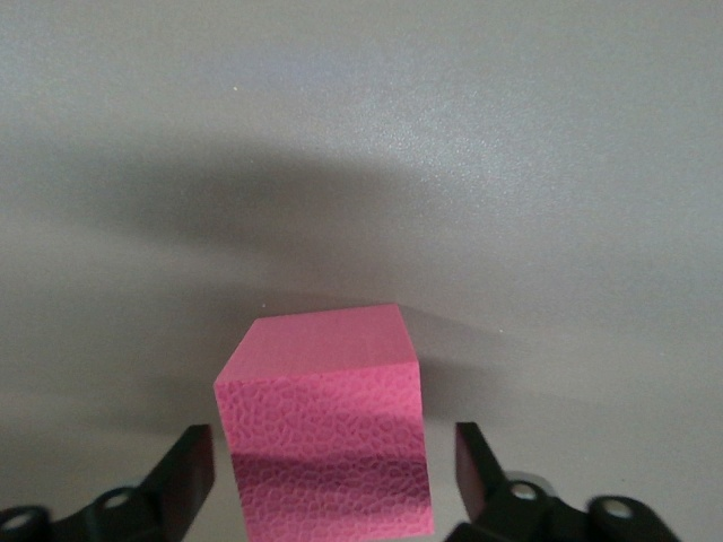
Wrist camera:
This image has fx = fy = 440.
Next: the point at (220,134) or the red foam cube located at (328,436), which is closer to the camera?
The nearer one is the red foam cube located at (328,436).
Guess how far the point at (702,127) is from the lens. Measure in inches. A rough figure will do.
The point at (702,127) sits about 6 in away.
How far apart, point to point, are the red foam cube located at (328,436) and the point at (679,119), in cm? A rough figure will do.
I get 17 cm.
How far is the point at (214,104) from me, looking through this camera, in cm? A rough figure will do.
It's about 16 cm away.
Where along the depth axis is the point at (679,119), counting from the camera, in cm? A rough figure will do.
About 16 cm.
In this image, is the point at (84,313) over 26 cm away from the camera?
Nope
